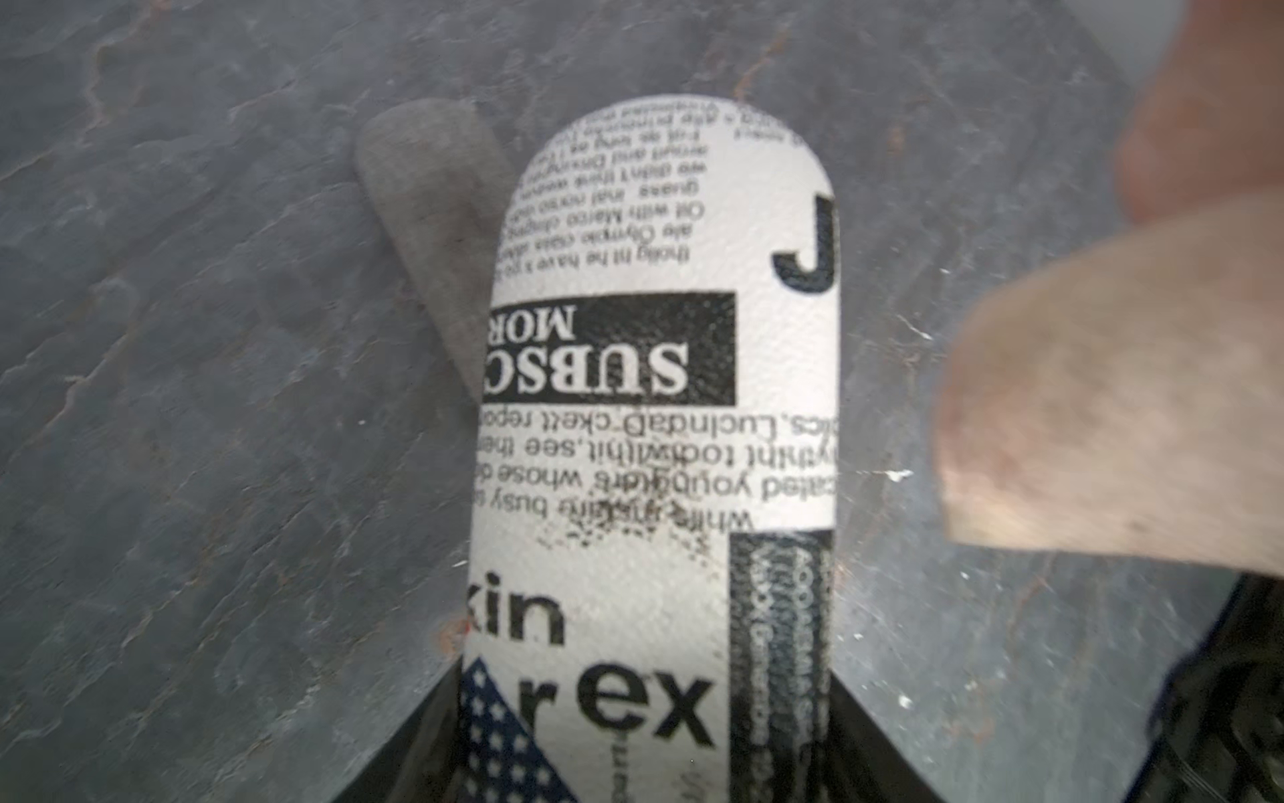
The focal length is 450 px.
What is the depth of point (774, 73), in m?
0.296
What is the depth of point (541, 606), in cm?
6.7
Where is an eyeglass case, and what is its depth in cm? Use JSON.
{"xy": [652, 445], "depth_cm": 6.5}
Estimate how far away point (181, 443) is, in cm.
18.2
